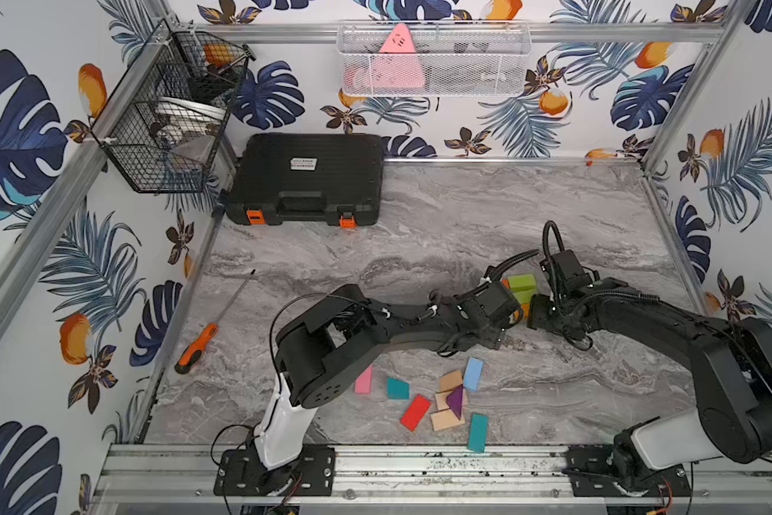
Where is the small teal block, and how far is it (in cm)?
(398, 389), 85.7 cm
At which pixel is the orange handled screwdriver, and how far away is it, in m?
(188, 359), 0.865 m
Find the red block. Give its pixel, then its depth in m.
(414, 413), 0.823 m
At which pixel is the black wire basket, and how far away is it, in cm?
(184, 84), 95.8 cm
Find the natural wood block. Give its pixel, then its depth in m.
(444, 419), 0.811 m
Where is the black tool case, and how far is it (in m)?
(290, 179), 1.118 m
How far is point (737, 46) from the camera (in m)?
0.947
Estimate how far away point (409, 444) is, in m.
0.799
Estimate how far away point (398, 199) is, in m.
1.154
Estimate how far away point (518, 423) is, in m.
0.817
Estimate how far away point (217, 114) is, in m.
0.847
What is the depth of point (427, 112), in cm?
115.2
